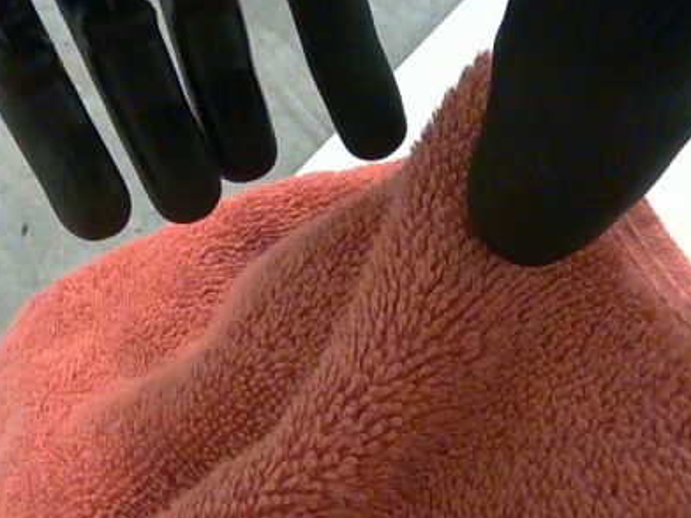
[request] depth check: the spot at pixel column 46, row 307 vs the spot at pixel column 411, row 67, which is farther
[reply] spot at pixel column 411, row 67
[request] How far back from the lens is the spot at pixel column 300, row 97? Use mm. Digits only.
[reply] 524
[request] Depth reading at the spot at pixel column 203, row 300? Use mm. Digits only.
[reply] 172
[request] Depth reading at the spot at pixel column 34, row 127? Use mm. Digits only.
[reply] 120
[request] I'd like the distance from the camera to the spot at pixel column 74, row 321. Use mm. Digits only.
[reply] 188
[request] distance from camera to the spot at pixel column 256, row 198? Use mm. Digits only.
[reply] 188
